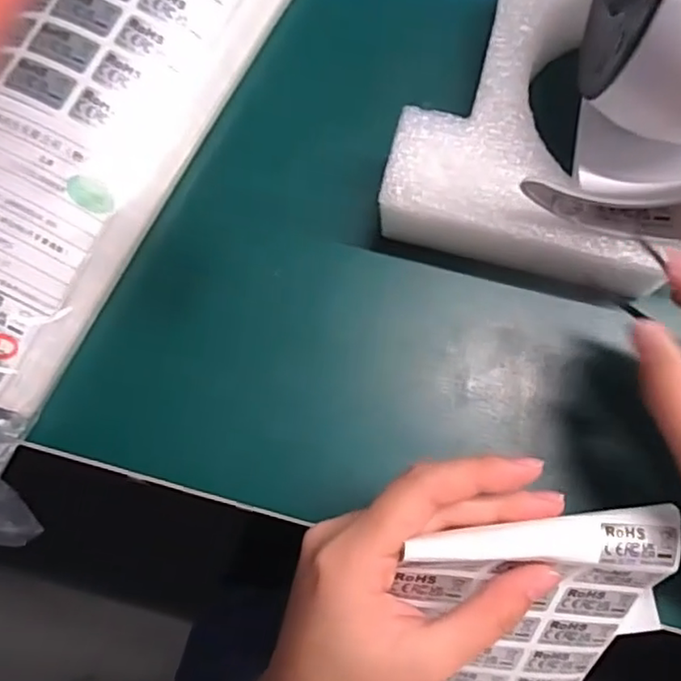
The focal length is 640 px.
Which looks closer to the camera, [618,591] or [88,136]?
[618,591]

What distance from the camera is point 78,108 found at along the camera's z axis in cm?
30.1

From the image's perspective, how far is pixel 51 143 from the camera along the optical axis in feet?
0.966

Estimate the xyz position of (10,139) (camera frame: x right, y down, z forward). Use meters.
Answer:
(-0.136, -0.080, 0.294)

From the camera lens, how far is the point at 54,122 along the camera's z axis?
29.7cm

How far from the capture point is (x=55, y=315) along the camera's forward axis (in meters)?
0.287

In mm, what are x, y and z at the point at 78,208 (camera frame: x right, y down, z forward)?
(-110, -53, 293)

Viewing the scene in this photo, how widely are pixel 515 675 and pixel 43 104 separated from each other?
31.8cm

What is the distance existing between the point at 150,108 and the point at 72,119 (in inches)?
1.27

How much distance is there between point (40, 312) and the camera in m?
0.285

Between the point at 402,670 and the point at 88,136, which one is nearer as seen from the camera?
the point at 402,670

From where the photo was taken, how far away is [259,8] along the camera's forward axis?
0.328 m

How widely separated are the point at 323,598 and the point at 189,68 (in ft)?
0.782

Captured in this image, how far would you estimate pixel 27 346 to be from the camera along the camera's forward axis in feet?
0.940

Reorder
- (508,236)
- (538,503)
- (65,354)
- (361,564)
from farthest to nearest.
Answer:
(65,354)
(508,236)
(538,503)
(361,564)

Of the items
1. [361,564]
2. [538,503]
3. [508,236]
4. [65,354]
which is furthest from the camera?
[65,354]

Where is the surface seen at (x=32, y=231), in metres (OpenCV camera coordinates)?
(-0.126, -0.042, 0.287)

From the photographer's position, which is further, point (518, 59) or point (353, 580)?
point (518, 59)

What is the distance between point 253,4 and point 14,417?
0.217m

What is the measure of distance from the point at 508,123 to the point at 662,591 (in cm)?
20.5

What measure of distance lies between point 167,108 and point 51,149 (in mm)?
53

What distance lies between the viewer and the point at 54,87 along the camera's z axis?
303 mm

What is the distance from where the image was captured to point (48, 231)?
0.288 m
